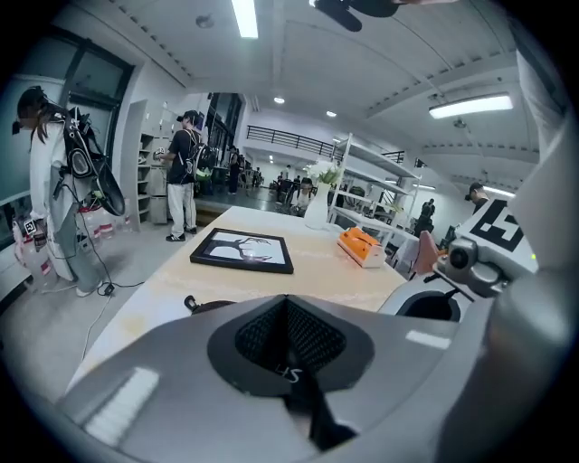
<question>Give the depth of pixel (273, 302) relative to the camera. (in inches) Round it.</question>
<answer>Depth: 4 in.</answer>
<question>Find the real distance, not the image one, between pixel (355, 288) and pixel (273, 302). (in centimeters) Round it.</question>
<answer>That's roughly 24 cm.</answer>
